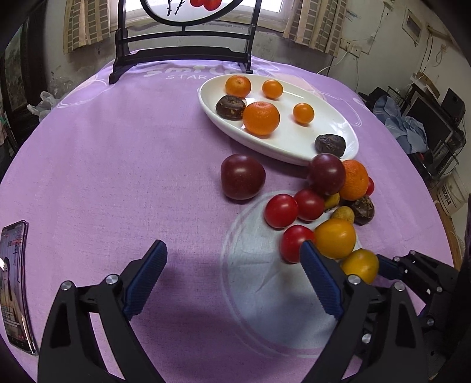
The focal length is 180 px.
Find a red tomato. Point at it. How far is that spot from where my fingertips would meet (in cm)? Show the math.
Where the fingertips would meet: at (232, 241), depth ≈ 13.1 cm
Red tomato: at (280, 213), depth ≈ 14.3 cm
Forward = object depth - fingertip depth = 14.3 - 13.1 = 1.2 cm
Right of the fingertips ≈ 3.9 cm
Down from the fingertips ≈ -1.9 cm
Distance = √(forward² + right² + down²) = √(1.2² + 3.9² + (-1.9)²) = 4.5 cm
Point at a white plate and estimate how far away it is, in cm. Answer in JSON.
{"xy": [290, 144], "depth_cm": 22.2}
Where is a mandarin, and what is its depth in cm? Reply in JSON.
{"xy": [260, 117], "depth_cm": 19.6}
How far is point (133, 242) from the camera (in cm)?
13.0
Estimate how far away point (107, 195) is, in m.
0.148
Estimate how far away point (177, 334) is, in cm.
9.6
